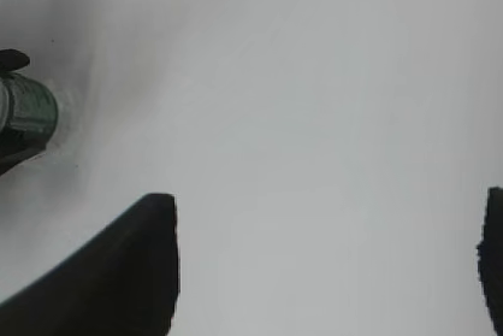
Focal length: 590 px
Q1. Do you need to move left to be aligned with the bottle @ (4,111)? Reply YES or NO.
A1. YES

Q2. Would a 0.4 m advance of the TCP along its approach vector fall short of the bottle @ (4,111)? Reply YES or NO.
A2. NO

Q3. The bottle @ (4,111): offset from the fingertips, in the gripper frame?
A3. 0.187 m to the left, then 0.071 m down, then 0.222 m forward

